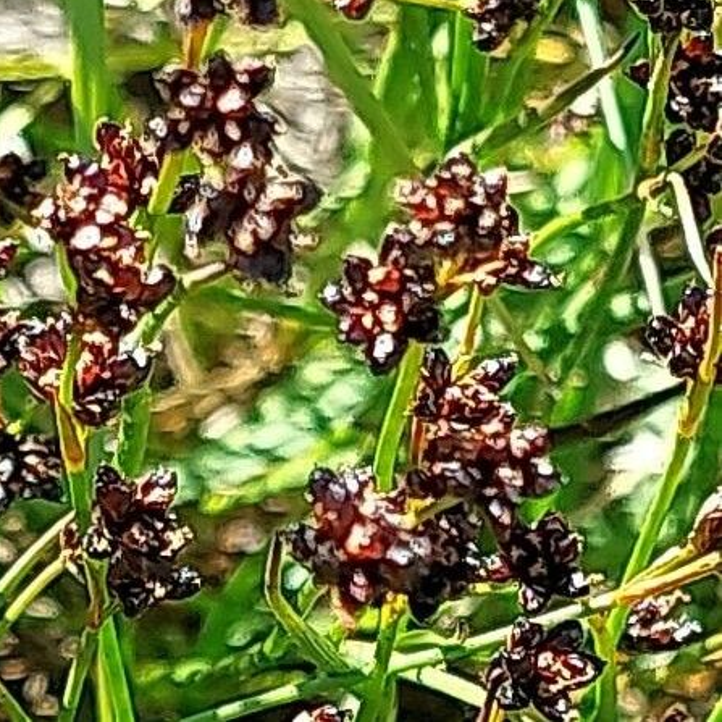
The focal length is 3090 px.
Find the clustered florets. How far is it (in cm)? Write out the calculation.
Position in the image: (433, 260)
Edge pixels: (344, 340), (506, 197)
Size in pixels = sqrt((506 - 344)**2 + (340 - 197)**2) = 216 px
True size ~ 1.7 cm
Depth = focal length * true size / size in pixels = 3090 * 1.7 / 216 = 24.3 cm
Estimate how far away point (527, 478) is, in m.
0.241
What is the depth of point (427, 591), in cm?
23.8
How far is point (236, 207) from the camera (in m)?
0.228
